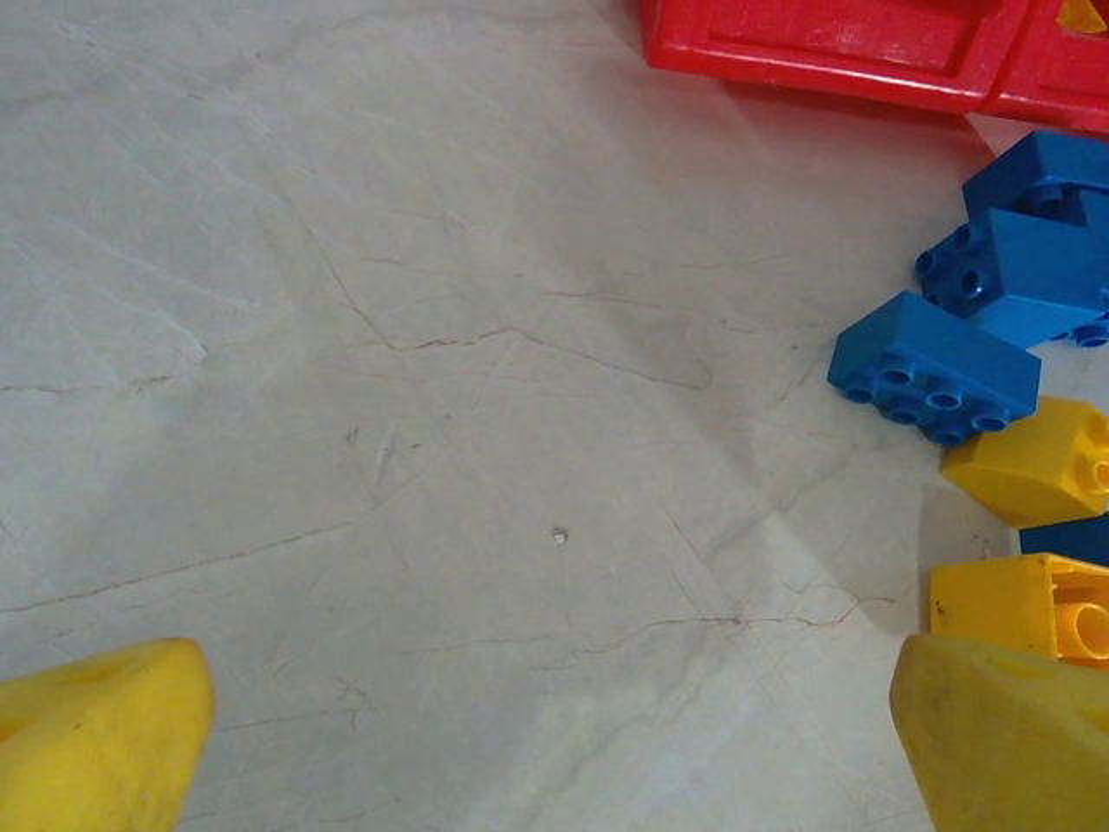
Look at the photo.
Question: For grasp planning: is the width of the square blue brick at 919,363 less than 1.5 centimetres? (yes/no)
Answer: No.

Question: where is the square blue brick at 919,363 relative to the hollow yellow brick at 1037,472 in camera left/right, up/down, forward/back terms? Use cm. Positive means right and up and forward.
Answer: [-3.7, +3.1, -0.4]

